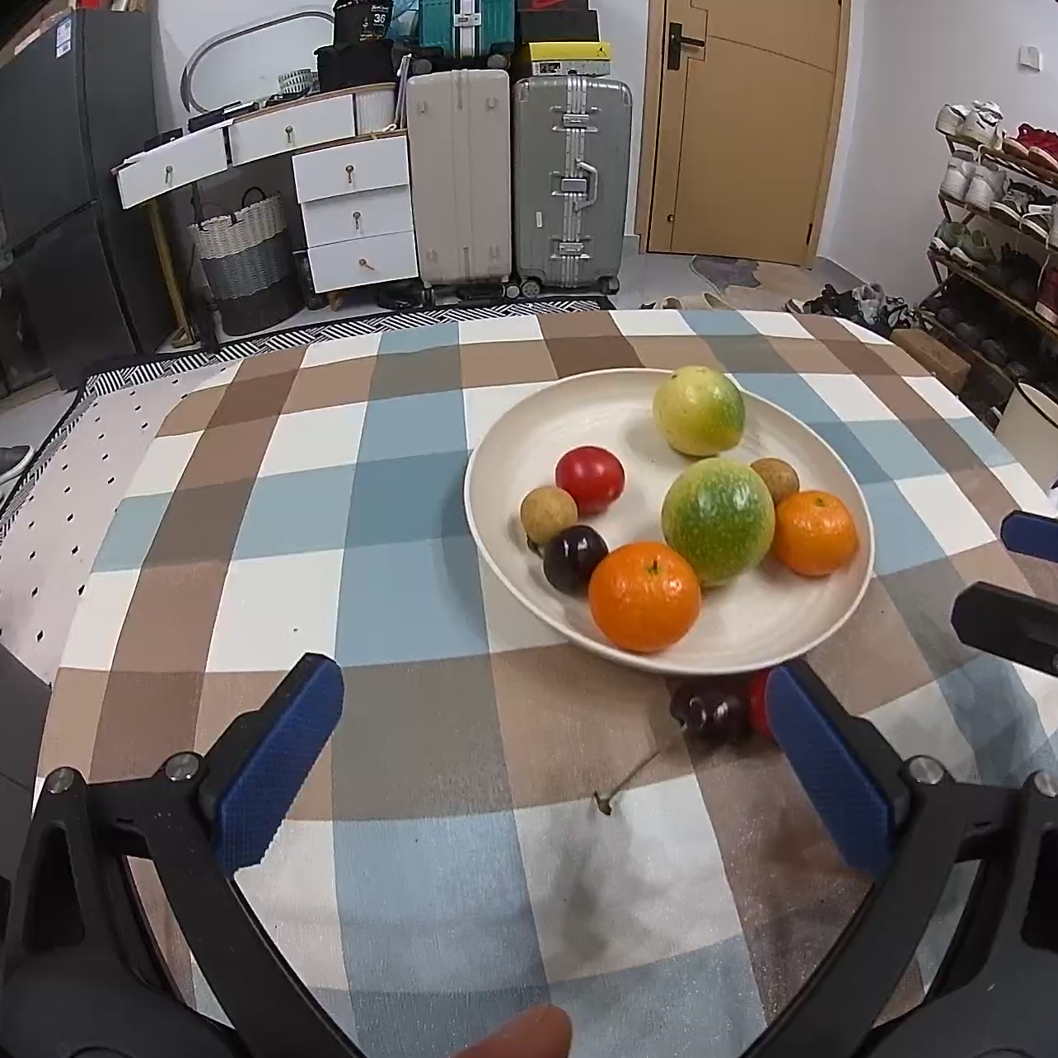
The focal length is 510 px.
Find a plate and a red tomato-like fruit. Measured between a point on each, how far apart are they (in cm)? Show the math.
Plate: at (770, 615), depth ~ 20.9 cm
Red tomato-like fruit: at (592, 475), depth ~ 23.4 cm
Offset in the image plane ~ 10.2 cm
Depth offset = 23.4 - 20.9 = 2.5 cm
Distance = sqrt(offset in the image plane**2 + depth offset**2) = sqrt(10.2**2 + 2.5**2) = 10.5 cm
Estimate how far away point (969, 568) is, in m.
0.231
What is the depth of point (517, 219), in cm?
148.4
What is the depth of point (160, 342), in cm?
156.5
